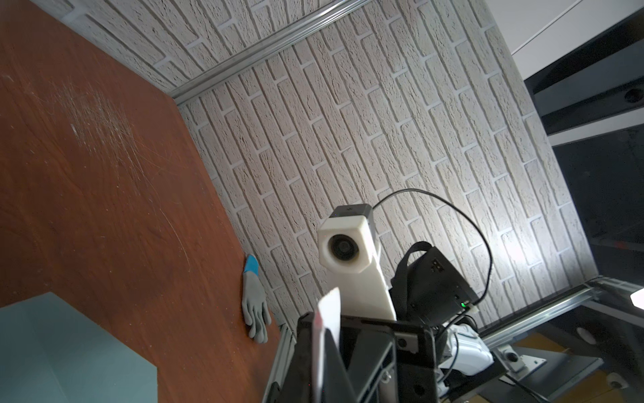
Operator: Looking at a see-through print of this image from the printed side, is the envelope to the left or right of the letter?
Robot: left
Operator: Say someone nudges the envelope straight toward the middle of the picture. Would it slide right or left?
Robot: right
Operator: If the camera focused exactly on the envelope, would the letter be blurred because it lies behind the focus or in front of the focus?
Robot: in front of the focus
